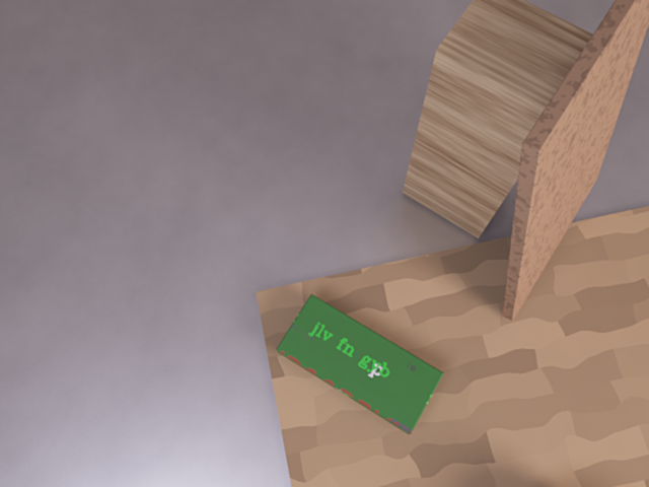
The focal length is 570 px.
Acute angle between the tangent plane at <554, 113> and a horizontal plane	14°
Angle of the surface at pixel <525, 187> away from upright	0°
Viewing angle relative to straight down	19°
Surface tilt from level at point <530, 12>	0°
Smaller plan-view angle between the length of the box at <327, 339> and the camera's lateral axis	32°
